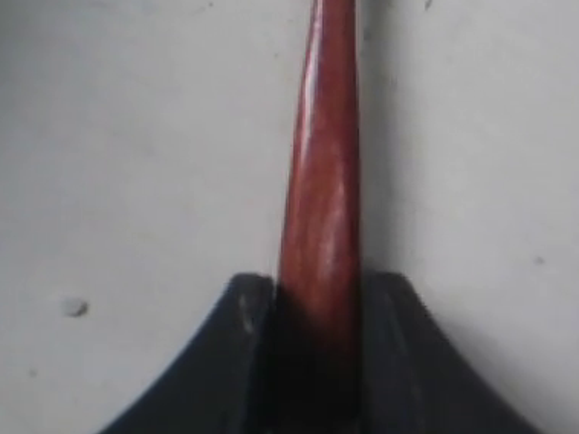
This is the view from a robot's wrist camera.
<question>The point at (208, 254) and the point at (413, 165): distance? I need it in millimeters.</question>
<answer>About 39 mm.</answer>
<question>What's the camera's distance to the point at (347, 5)? I need it in millimeters.</question>
<answer>About 123 mm.</answer>
<question>Now find how far the point at (103, 220) is from the point at (29, 19). I need it in millimeters.</question>
<answer>About 38 mm.</answer>
<question>please estimate depth for the point at (208, 254)
I need it in millimeters.</question>
<answer>About 132 mm.</answer>
<question>Is the point at (413, 165) more in the foreground than the point at (312, 268)? (Y/N)</question>
<answer>N.</answer>
<question>What's the depth of the point at (103, 220) in this frame? I need it in millimeters.</question>
<answer>About 132 mm.</answer>
